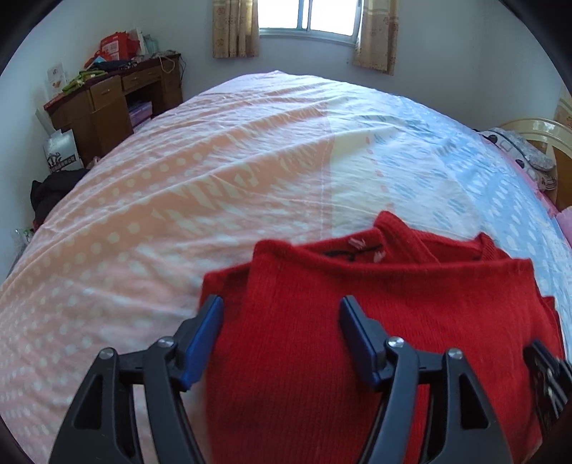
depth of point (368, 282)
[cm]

Somewhere near 12.9 cm.

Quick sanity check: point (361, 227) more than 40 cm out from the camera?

No

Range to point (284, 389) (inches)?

Maybe 3.1 in.

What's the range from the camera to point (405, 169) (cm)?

Looks like 25.6 cm.

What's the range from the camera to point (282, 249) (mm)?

Approximately 129 mm.

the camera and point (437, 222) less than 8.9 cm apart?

No

